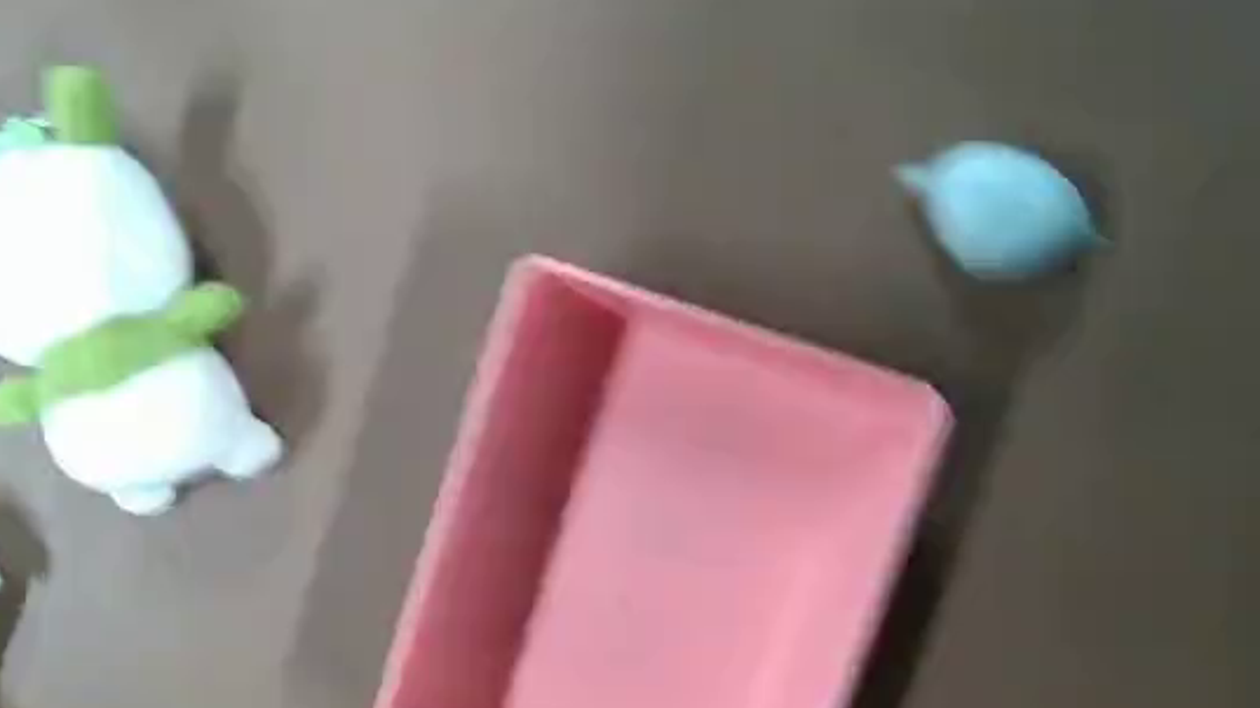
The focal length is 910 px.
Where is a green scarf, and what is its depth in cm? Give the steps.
Pixel: (120, 348)
Endpoints: (98, 327), (122, 380)
Size in the image = √((122 - 98)² + (380 - 327)²) = 58 px
True size ≈ 3.2 cm
Distance from the camera = focal length · true size / size in the image = 910 · 3.2 / 58 = 50.2 cm
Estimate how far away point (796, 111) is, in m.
0.562
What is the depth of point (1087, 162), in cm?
56.6
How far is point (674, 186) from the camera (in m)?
0.565
